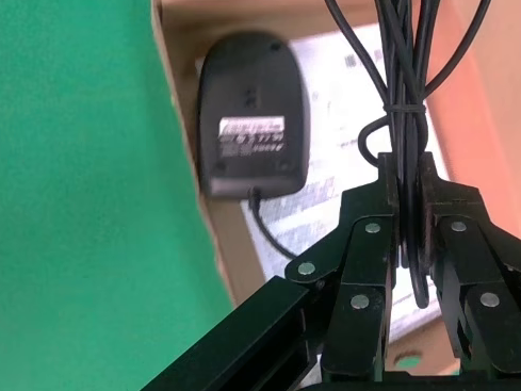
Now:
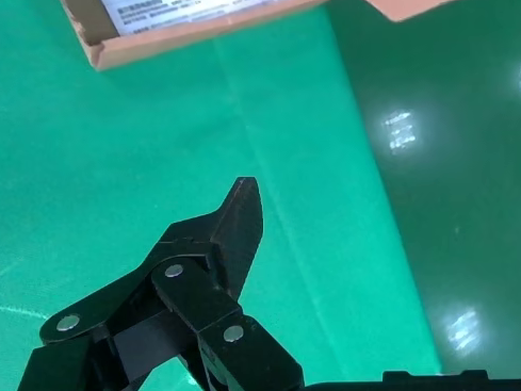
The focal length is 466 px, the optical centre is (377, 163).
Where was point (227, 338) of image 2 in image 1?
on the gripper
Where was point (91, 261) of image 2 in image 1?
out of view
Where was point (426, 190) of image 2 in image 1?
out of view
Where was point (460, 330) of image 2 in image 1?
out of view
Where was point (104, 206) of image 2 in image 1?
out of view
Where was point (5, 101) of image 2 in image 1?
out of view
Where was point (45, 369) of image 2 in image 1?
on the gripper
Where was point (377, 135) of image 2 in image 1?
out of view
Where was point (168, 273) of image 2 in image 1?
on the gripper
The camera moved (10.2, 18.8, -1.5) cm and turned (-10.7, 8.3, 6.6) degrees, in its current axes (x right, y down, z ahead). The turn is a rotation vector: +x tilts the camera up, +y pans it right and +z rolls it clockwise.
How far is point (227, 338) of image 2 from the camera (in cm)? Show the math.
Same point in image 1: it moves with the camera, so can't triangulate
Depth by eye ~ 8.1 cm
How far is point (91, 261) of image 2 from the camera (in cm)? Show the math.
Same point in image 1: out of view, so can't triangulate
Depth by eye ~ 29.8 cm
